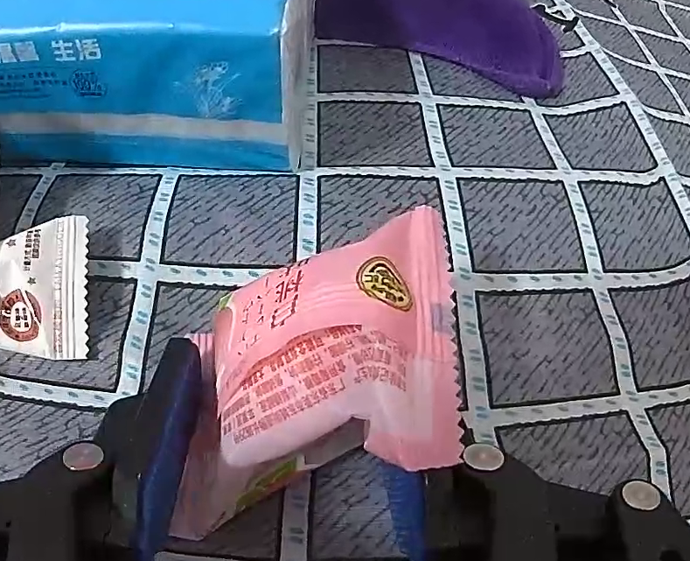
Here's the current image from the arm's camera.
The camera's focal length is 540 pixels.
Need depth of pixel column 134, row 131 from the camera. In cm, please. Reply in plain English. Looking through the camera, pixel column 134, row 131 is about 14.4 cm away.
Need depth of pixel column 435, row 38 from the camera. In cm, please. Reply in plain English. Looking through the camera, pixel column 435, row 38 is about 19.6 cm away.
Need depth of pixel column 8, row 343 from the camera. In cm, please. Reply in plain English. Looking through the camera, pixel column 8, row 343 is about 11.8 cm away.
